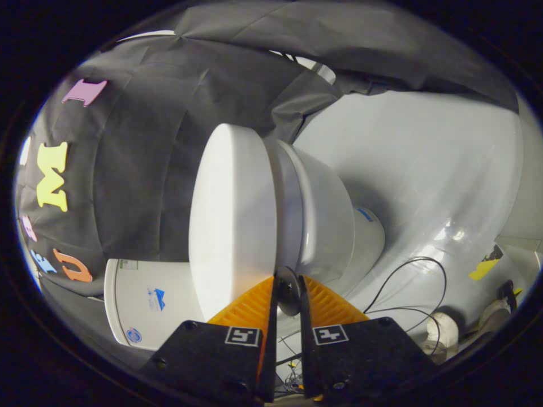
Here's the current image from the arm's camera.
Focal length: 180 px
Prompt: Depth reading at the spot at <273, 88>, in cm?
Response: 61.8 centimeters

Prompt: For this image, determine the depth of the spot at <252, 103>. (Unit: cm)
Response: 67.8 centimeters

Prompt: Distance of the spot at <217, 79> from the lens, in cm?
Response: 57.2 centimeters

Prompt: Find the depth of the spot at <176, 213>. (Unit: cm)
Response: 95.8 centimeters

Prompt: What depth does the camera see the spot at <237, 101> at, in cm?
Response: 67.1 centimeters

